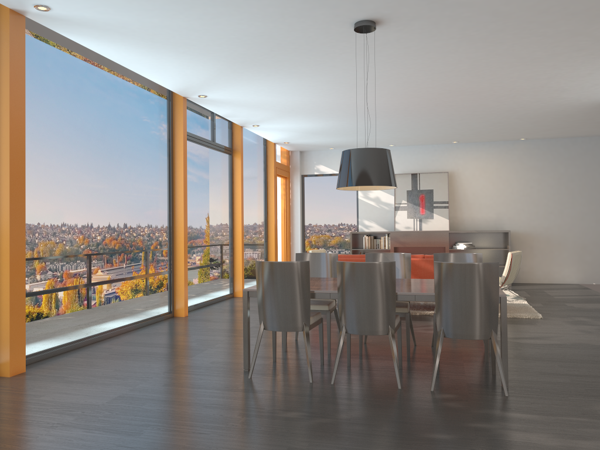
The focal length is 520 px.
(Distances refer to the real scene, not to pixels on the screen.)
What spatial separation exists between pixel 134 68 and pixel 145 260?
7.88 feet

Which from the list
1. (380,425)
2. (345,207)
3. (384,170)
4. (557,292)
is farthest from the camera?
(345,207)

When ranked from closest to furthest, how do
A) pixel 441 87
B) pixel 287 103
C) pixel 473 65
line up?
pixel 473 65, pixel 441 87, pixel 287 103

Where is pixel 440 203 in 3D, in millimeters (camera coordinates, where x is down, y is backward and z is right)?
(-378, -11647, 3146)

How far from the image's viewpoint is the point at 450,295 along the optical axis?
390 centimetres

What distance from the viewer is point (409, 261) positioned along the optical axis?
17.6ft

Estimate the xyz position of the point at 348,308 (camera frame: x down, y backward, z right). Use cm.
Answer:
(70, -413, 39)

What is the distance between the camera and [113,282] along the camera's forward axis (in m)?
6.13

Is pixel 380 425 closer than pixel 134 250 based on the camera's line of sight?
Yes

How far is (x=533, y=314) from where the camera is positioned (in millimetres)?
7069

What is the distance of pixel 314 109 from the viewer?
8.35 meters

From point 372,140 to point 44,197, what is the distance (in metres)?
7.57

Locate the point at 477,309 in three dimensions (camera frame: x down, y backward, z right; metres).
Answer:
(0.66, -3.85, 1.31)

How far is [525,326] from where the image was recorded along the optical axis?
6.40m

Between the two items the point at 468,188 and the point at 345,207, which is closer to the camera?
the point at 468,188

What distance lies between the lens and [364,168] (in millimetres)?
4606

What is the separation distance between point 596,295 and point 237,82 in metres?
7.32

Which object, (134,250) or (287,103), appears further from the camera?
(287,103)

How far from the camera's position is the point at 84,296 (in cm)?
562

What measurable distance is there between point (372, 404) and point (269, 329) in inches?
43.6

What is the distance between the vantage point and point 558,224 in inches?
443

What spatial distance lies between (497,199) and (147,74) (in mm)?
8248

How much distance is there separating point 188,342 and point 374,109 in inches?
188
